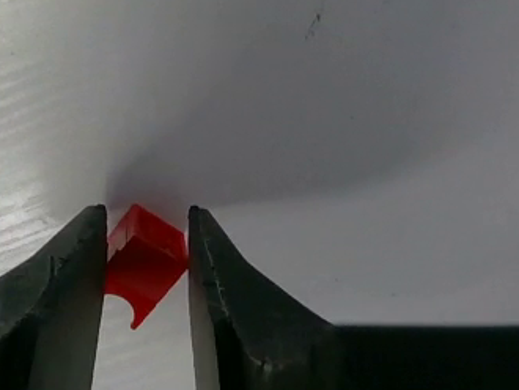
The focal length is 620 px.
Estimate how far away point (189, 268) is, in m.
0.14
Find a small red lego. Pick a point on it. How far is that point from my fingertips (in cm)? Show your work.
Where the fingertips would meet: pixel (146, 222), depth ≈ 14.9 cm
Small red lego: pixel (145, 257), depth ≈ 14.3 cm
Forward = object depth - fingertip depth = 14.3 - 14.9 = -0.6 cm
Right of the fingertips ≈ 0.0 cm
Down from the fingertips ≈ 0.7 cm
Straight-line distance = sqrt(forward^2 + right^2 + down^2) = sqrt((-0.6)^2 + 0.0^2 + 0.7^2) = 0.9 cm
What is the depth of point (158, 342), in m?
0.17
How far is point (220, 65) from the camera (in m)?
0.14
